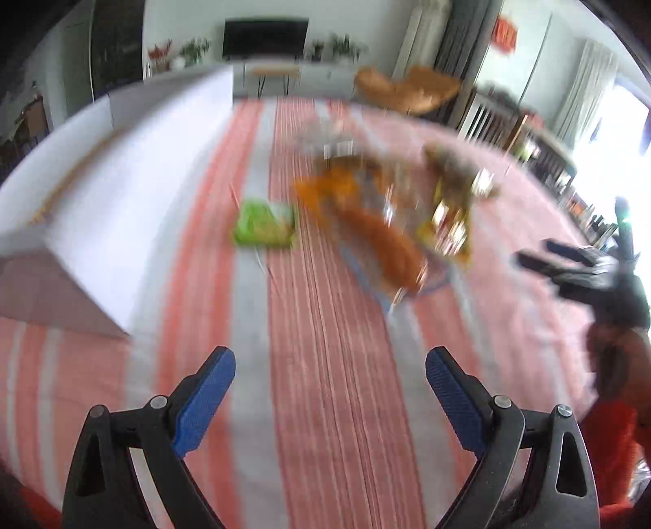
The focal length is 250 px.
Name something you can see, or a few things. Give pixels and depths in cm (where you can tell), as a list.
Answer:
- red-and-white striped cloth [326, 387]: 14.7 cm
- white box [81, 195]
- green packet [265, 224]: 20.5 cm

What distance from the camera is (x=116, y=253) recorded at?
4.25 inches

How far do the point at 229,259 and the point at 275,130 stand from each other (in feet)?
0.904

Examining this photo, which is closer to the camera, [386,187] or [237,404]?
[237,404]

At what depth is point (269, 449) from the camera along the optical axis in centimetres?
11.7

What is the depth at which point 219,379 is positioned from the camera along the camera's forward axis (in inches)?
3.42

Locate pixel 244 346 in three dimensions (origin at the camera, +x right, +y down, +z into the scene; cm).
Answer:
(-5.5, 4.4, 15.2)

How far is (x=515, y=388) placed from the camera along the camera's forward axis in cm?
16.2

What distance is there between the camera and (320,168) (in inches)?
11.29

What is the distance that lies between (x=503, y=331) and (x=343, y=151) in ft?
0.875

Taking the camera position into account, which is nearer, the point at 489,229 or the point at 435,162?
the point at 489,229

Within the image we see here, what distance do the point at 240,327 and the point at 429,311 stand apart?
0.148 m

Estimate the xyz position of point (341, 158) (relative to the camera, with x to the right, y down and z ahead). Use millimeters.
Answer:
(14, -140, 267)

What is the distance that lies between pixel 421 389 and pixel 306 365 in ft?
0.270

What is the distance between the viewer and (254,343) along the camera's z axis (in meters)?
0.154

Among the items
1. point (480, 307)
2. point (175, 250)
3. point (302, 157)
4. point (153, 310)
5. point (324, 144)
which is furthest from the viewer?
point (302, 157)

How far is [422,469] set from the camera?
12.0cm

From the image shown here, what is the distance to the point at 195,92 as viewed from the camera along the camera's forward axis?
183 mm
